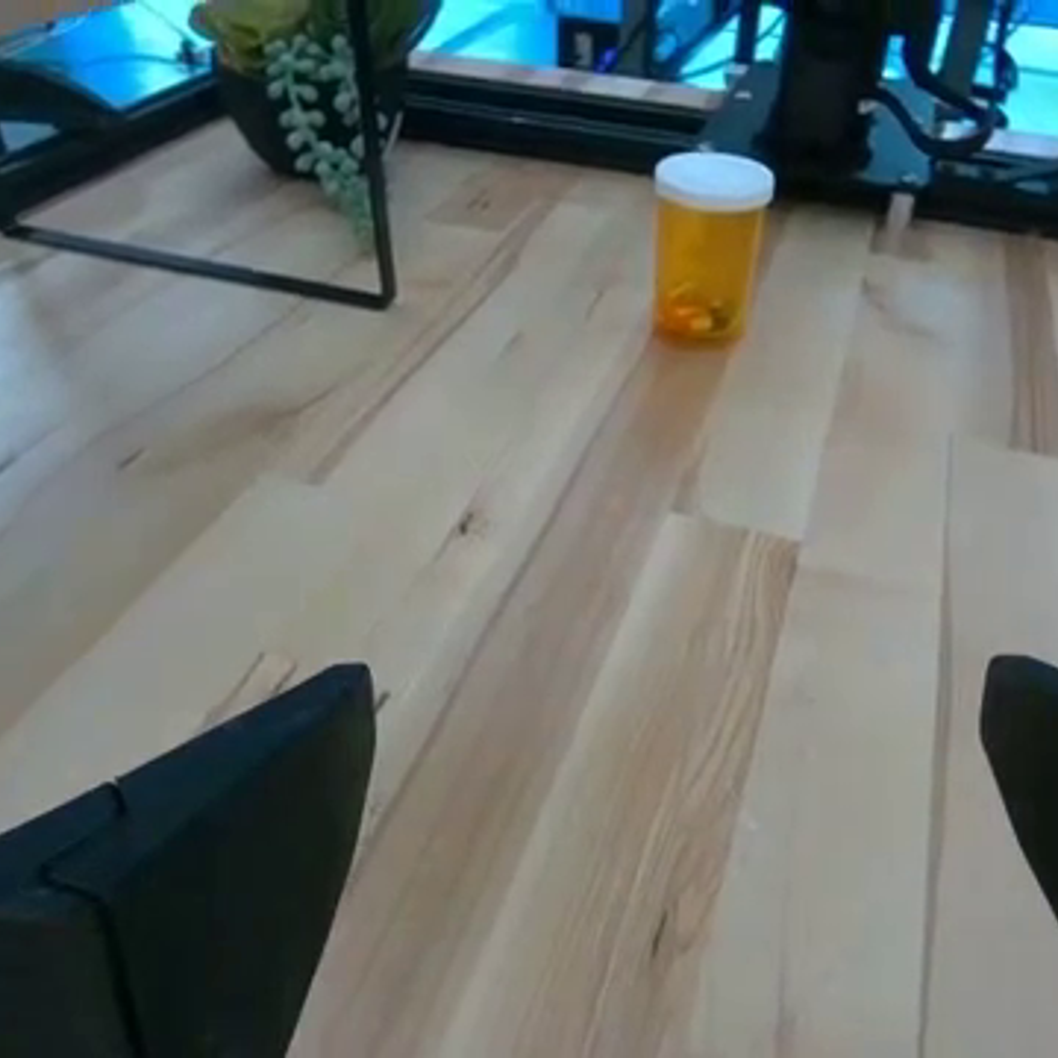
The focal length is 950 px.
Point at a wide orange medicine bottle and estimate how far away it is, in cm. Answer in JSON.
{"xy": [715, 189], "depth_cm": 35.7}
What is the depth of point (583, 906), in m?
0.20
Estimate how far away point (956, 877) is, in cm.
21.4
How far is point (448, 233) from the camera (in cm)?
47.1
